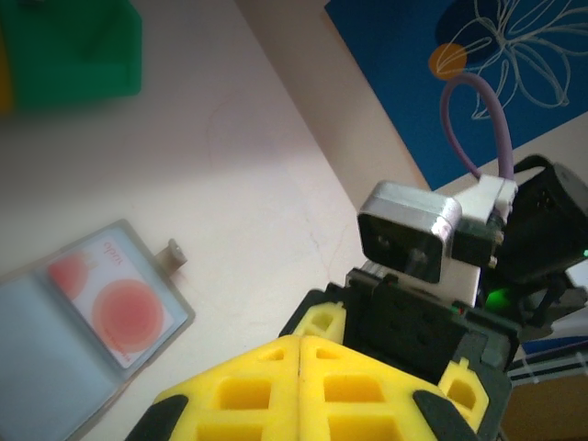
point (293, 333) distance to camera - 0.186 meters
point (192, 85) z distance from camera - 0.467 meters
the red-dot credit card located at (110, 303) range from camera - 0.254 meters
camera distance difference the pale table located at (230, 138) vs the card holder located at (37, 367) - 0.271 meters
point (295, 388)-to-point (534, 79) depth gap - 0.509 meters
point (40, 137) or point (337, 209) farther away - point (337, 209)
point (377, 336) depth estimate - 0.201 meters
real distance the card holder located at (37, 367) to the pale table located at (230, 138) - 0.340 meters
